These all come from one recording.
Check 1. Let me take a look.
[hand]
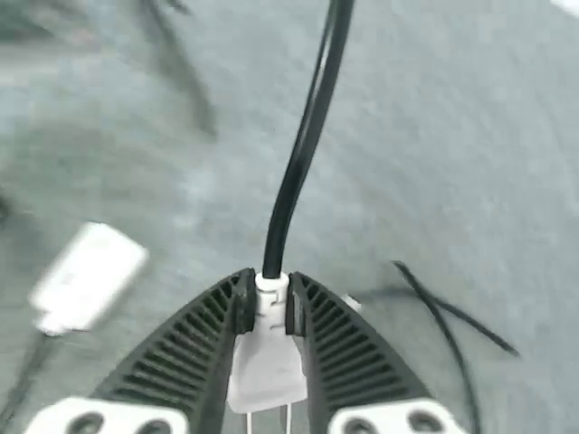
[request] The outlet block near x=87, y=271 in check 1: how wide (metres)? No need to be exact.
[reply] 0.04 m
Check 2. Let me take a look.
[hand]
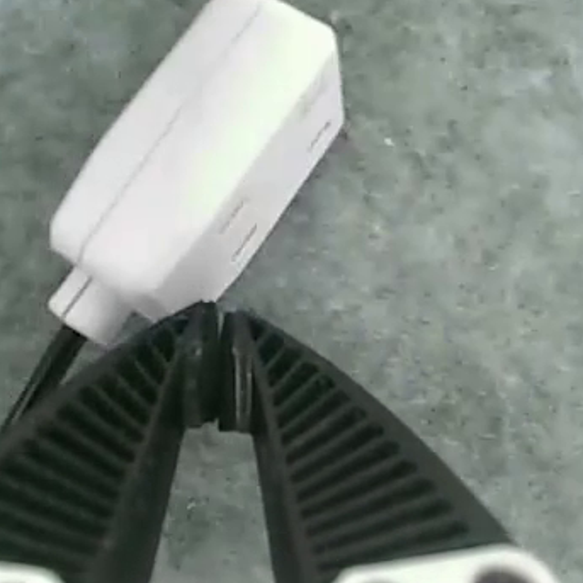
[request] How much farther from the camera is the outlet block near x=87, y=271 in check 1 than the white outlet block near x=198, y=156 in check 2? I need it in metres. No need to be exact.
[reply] 0.10 m
